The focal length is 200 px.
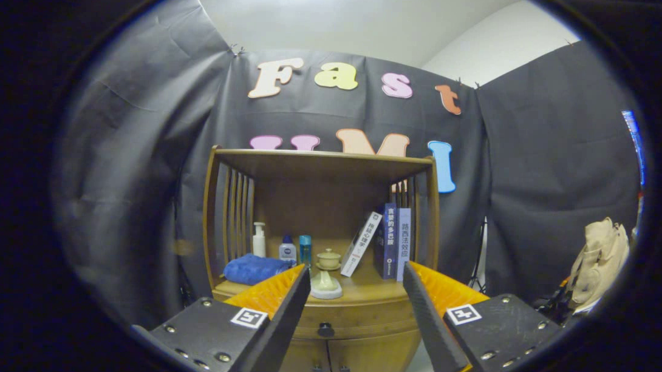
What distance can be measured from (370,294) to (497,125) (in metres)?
1.330

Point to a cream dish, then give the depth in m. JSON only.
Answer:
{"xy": [325, 288], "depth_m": 0.400}

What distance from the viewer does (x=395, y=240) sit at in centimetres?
52.7

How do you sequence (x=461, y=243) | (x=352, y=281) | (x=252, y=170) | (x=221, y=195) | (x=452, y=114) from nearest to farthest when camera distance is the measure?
(x=352, y=281)
(x=252, y=170)
(x=221, y=195)
(x=461, y=243)
(x=452, y=114)

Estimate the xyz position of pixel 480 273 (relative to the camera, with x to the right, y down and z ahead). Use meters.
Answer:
(0.934, 0.658, 0.885)

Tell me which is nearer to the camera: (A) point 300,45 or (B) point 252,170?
(B) point 252,170

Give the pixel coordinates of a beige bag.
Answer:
(600, 261)

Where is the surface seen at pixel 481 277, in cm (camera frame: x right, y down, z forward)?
(93.8, 67.9, 86.9)

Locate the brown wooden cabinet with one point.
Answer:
[329, 352]

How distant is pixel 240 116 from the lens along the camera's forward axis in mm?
849

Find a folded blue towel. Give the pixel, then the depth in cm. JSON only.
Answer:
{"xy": [254, 268], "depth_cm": 44.5}

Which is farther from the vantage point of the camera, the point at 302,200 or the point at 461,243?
the point at 461,243

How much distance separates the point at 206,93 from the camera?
749 mm

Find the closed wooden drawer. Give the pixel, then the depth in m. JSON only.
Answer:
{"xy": [359, 318], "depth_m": 0.360}

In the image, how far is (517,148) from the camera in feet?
2.447

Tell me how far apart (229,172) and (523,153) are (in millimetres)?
1379

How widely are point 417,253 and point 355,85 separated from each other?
97.3 cm

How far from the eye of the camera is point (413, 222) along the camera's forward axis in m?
0.520

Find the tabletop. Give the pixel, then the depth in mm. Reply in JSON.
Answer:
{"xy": [371, 292], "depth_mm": 430}

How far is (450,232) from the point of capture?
2.731 feet

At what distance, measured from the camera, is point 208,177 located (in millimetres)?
406

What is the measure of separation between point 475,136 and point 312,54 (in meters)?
1.177

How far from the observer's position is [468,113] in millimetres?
998
